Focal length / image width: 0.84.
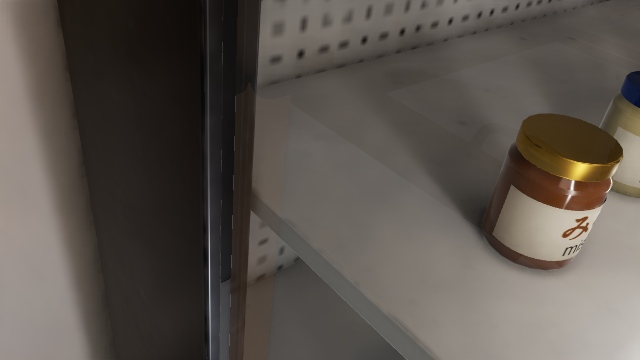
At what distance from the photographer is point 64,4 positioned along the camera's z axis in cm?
47.4

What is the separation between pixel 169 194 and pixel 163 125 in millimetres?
59

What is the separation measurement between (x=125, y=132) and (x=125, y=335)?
0.347 m

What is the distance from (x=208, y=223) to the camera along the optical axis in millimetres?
384

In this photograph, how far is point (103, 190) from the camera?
0.562 meters

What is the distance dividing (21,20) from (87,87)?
3.22 inches

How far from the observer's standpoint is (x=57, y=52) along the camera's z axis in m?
0.525

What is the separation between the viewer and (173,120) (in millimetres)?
369

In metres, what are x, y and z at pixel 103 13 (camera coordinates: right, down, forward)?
(-0.162, -0.124, 0.409)

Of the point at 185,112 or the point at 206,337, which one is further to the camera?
the point at 206,337

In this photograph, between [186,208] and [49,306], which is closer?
[186,208]

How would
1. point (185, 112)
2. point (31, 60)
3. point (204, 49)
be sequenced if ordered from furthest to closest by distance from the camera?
point (31, 60) → point (185, 112) → point (204, 49)

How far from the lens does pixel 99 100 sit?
1.577 feet

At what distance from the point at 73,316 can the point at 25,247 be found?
142 millimetres

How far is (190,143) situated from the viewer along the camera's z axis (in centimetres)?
35.9

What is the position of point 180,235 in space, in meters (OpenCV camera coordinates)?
(-0.109, 0.043, 0.427)

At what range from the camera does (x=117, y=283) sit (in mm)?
640

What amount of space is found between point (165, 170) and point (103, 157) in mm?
149

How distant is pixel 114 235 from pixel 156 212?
157 millimetres

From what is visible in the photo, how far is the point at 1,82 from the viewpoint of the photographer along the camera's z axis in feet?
1.660

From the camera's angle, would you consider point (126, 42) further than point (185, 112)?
Yes

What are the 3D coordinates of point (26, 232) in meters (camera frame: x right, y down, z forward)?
(-0.323, 0.058, 0.603)

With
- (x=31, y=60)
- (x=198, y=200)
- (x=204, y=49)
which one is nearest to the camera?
(x=204, y=49)
